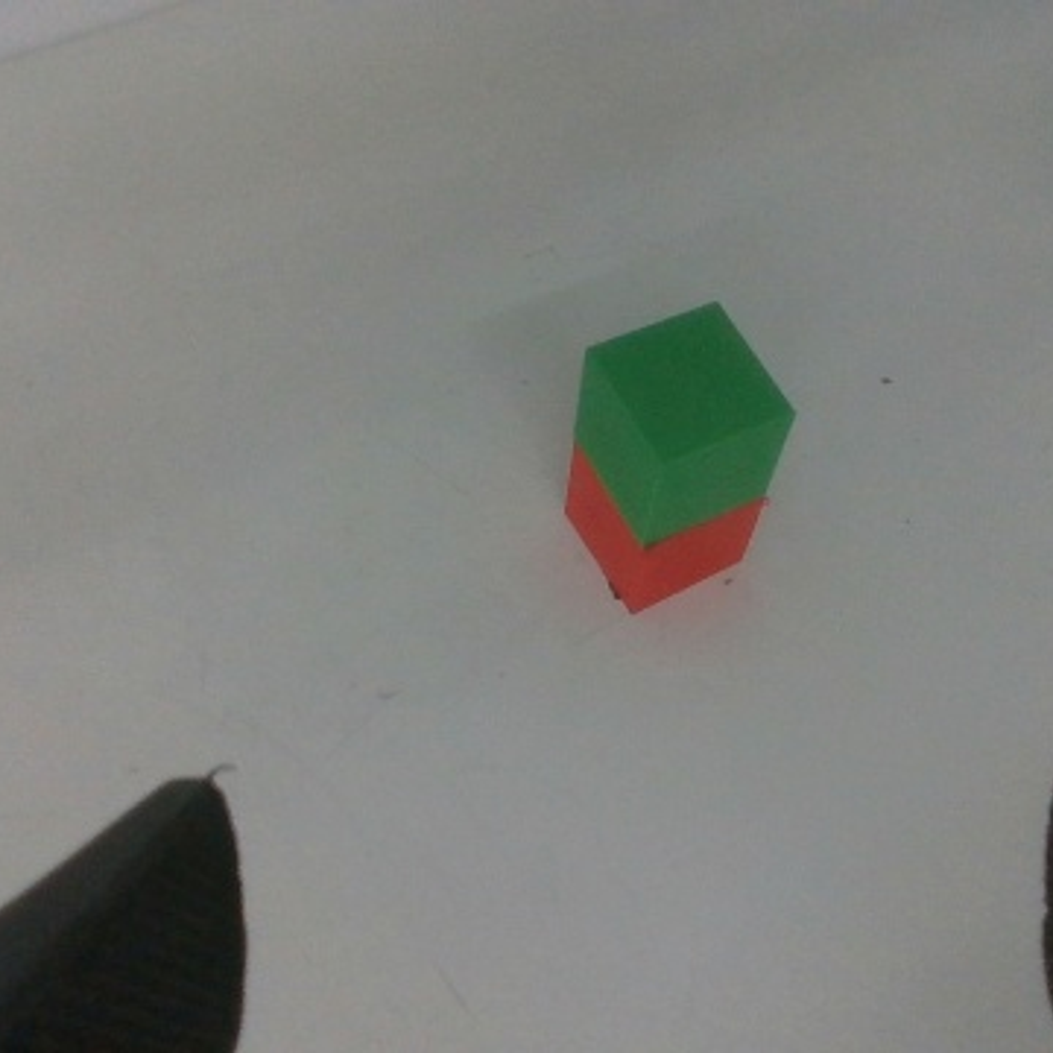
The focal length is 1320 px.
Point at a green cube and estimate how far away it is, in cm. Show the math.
Position in the image: (685, 410)
Endpoints: (641, 328), (723, 513)
Size in the image = sqrt((723 - 641)^2 + (513 - 328)^2) = 202 px
Real size ≈ 6.8 cm
Depth = focal length * real size / size in the image = 1320 * 6.8 / 202 = 44.4 cm
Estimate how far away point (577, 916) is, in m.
0.426
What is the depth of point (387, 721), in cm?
45.4
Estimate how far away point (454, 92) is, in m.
0.608
